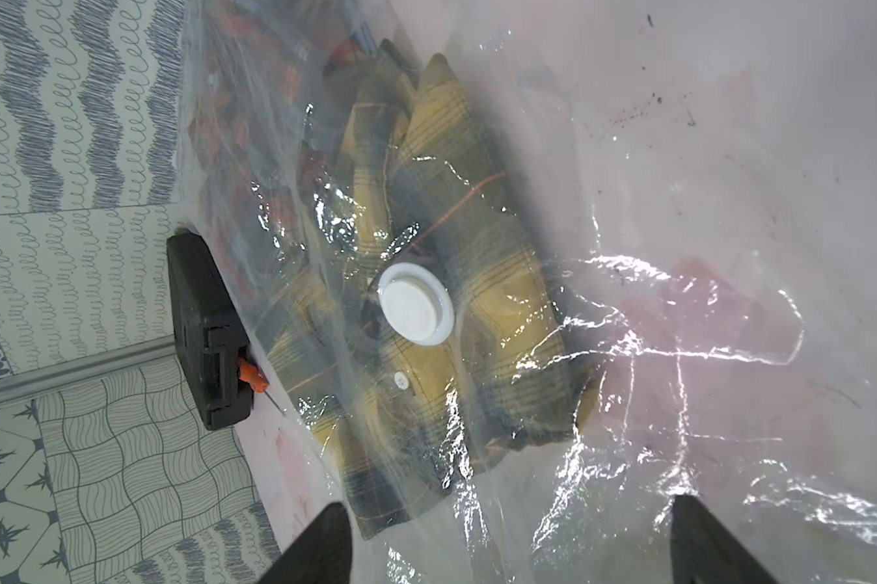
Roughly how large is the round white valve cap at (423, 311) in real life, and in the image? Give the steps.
Actual span ≈ 5.4 cm
Edge pixels: (384, 272), (448, 336)
Apparent span = √((448 − 384)² + (336 − 272)²) = 91 px
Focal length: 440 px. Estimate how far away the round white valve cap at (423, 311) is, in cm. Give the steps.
Distance from the camera = focal length × actual span / apparent span = 440 × 5.4 / 91 = 26.1 cm
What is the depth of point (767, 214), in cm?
16.8
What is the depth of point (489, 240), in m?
0.23
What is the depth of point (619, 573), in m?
0.25
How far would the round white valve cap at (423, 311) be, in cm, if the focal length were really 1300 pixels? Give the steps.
Distance from the camera = focal length × actual span / apparent span = 1300 × 5.4 / 91 = 77.1 cm
